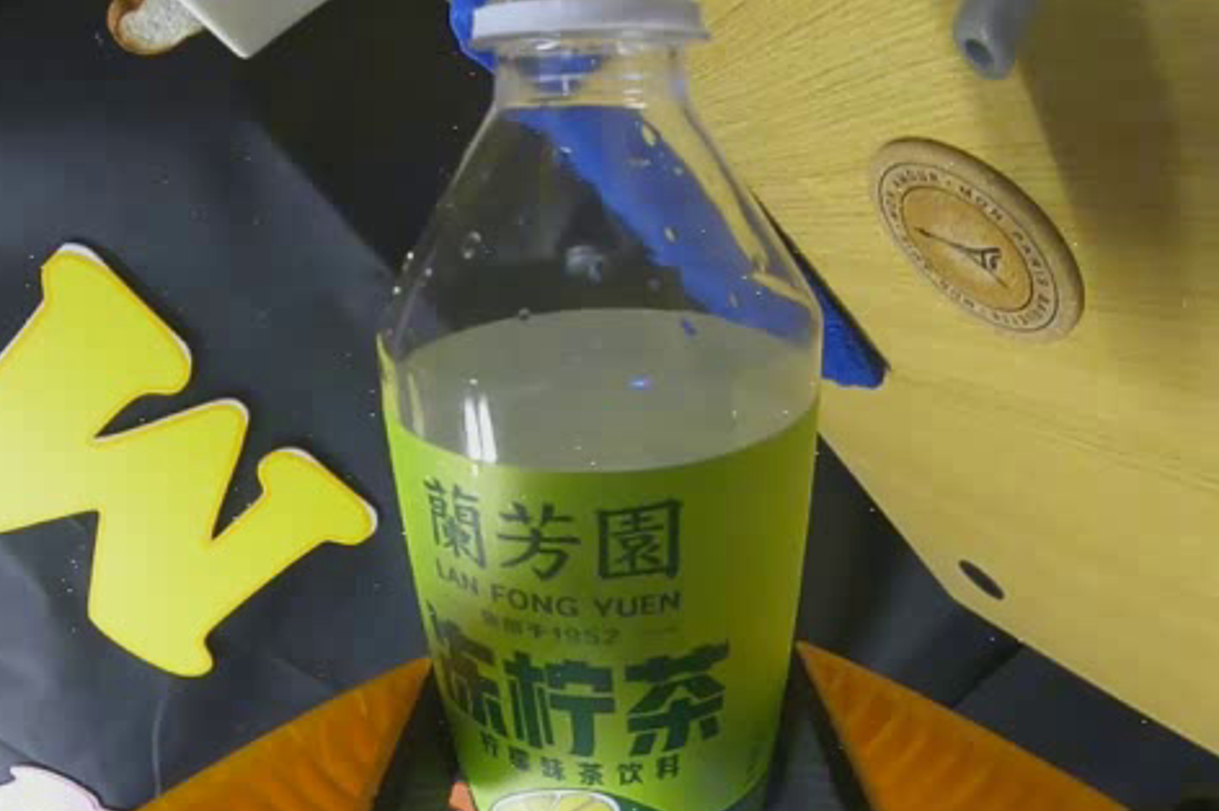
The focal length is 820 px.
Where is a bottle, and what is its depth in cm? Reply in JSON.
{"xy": [608, 316], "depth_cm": 9.2}
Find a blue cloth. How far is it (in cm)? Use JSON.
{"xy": [641, 182], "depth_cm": 9.7}
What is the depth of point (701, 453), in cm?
9.1
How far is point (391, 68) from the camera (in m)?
0.530
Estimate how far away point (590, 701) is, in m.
0.099
